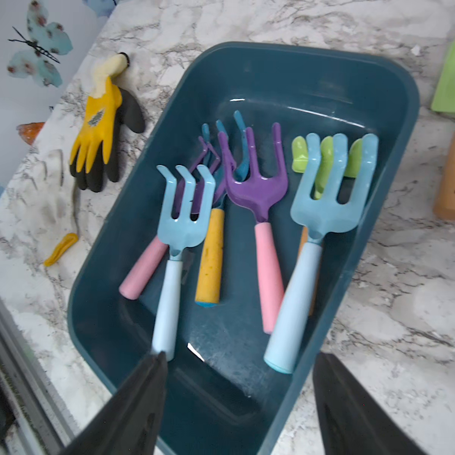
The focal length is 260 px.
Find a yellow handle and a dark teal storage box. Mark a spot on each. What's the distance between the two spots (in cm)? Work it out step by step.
Yellow handle: pixel (211, 259), depth: about 27.8 cm
Dark teal storage box: pixel (325, 92), depth: about 26.8 cm
Offset across the image: about 20.5 cm
Depth offset = 27.8 - 26.8 = 1.0 cm
Total distance = sqrt(offset across the image^2 + depth offset^2) = sqrt(20.5^2 + 1.0^2) = 20.5 cm
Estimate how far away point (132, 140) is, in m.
0.413
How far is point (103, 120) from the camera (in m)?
0.416
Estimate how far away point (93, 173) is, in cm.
39.8
